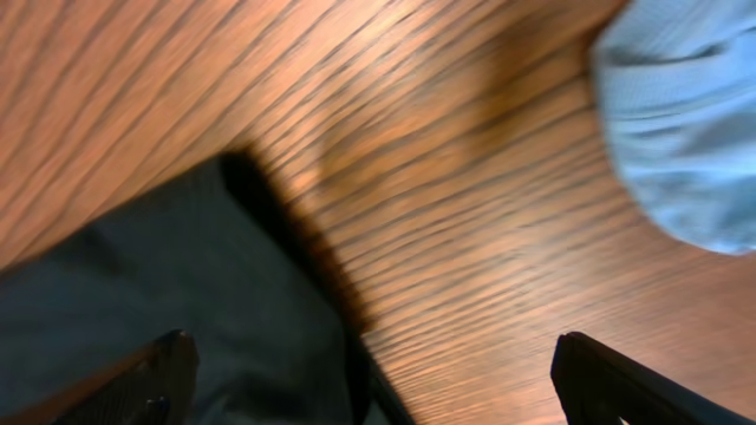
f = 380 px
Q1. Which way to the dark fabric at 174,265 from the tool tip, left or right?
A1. left

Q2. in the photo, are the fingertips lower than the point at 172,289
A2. yes

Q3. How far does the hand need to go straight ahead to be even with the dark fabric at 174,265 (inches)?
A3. 3 in

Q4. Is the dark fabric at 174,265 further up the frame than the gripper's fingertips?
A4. yes

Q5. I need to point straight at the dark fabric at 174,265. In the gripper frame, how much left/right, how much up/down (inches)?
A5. left by 4 in, then down by 1 in

